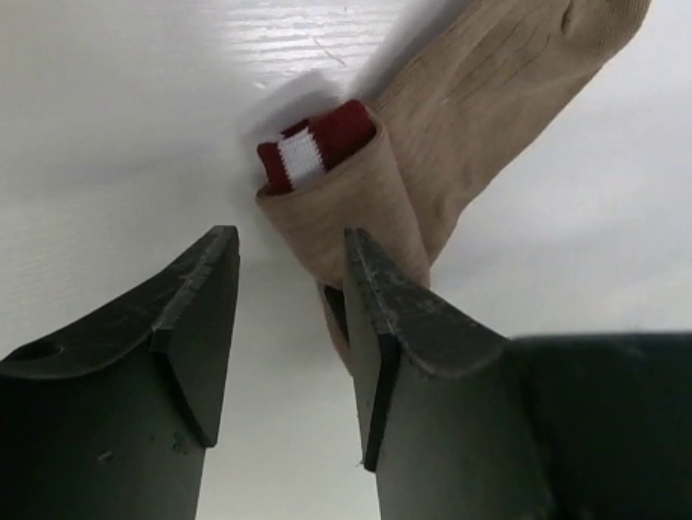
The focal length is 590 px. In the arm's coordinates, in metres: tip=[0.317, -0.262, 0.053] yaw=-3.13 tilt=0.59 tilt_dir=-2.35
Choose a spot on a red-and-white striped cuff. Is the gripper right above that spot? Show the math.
Red-and-white striped cuff: at (310, 148)
Spot straight below the gripper: (237, 171)
Offset right in the picture ≈ 0.020 m
Offset up in the picture ≈ 0.009 m
Picture right, in the arm's axes = (cos(yaw), sin(yaw)) = (cos(-3.13), sin(-3.13)) = (-1.000, -0.012)
Picture up, in the arm's axes = (-sin(yaw), cos(yaw)) = (0.012, -1.000)
Move = offset right × picture right + offset up × picture up = 0.020 × (-1.000, -0.012) + 0.009 × (0.012, -1.000) = (-0.020, -0.009) m
Goal = tip + move = (0.317, -0.262) + (-0.020, -0.009) = (0.297, -0.271) m
Length of the move = √((-0.020)² + (-0.009)²) = 0.022 m
Lined up (within 0.02 m)? 0.022 ≥ 0.02, so no
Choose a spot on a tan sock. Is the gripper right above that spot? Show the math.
Tan sock: at (475, 97)
Spot straight below the gripper: (237, 171)
Offset right in the picture ≈ 0.086 m
Offset up in the picture ≈ 0.011 m
Picture right, in the arm's axes = (cos(yaw), sin(yaw)) = (cos(-3.13), sin(-3.13)) = (-1.000, -0.012)
Picture up, in the arm's axes = (-sin(yaw), cos(yaw)) = (0.012, -1.000)
Move = offset right × picture right + offset up × picture up = 0.086 × (-1.000, -0.012) + 0.011 × (0.012, -1.000) = (-0.086, -0.012) m
Goal = tip + move = (0.317, -0.262) + (-0.086, -0.012) = (0.231, -0.274) m
Length of the move = √((-0.086)² + (-0.012)²) = 0.087 m
Lined up (within 0.02 m)? 0.087 ≥ 0.02, so no
